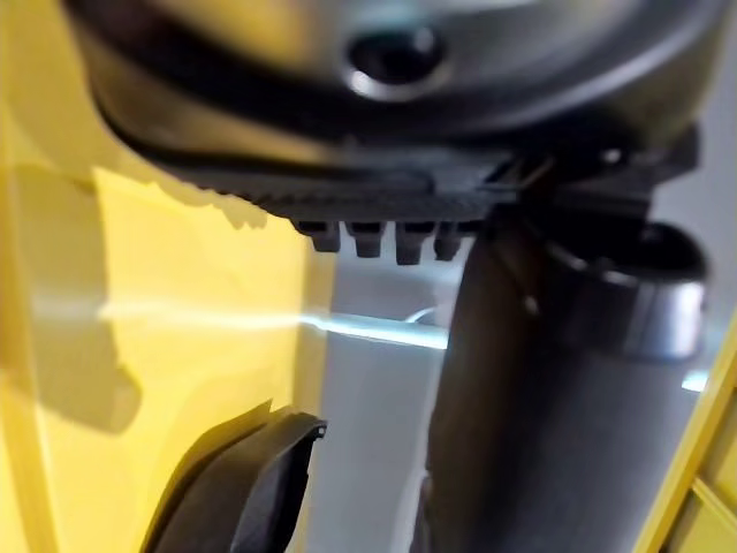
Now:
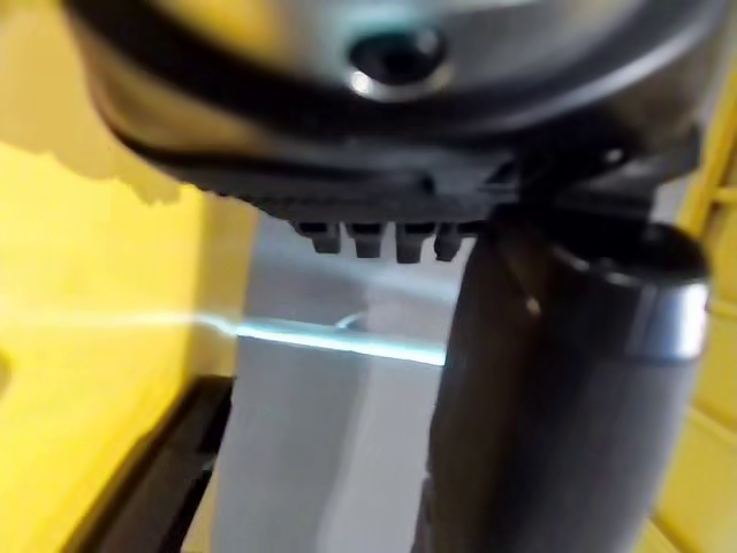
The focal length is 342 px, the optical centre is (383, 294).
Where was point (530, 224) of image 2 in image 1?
on the gripper
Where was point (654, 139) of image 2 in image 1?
on the gripper
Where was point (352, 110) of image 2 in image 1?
on the gripper
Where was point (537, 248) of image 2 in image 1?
on the gripper
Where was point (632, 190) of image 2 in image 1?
on the gripper
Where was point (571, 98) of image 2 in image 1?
on the gripper
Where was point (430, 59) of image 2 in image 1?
on the gripper
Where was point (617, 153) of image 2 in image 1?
on the gripper
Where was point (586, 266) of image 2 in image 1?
on the gripper
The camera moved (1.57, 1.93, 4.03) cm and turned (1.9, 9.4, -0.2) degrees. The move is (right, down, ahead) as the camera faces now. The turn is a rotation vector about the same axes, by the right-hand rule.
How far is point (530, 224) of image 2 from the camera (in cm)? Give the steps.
Same point in image 1: it moves with the camera, so can't triangulate
Estimated depth ≈ 5.0 cm
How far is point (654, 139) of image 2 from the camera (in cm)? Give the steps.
Same point in image 1: it moves with the camera, so can't triangulate
Estimated depth ≈ 4.5 cm
